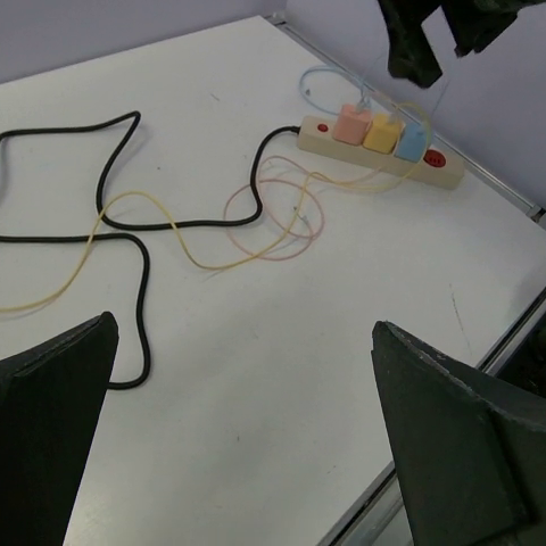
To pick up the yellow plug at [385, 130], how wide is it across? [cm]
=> Something like 4.2 centimetres.
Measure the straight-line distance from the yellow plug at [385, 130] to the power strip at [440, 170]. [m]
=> Approximately 0.105 metres.
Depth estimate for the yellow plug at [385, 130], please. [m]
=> Its depth is about 0.609 metres.
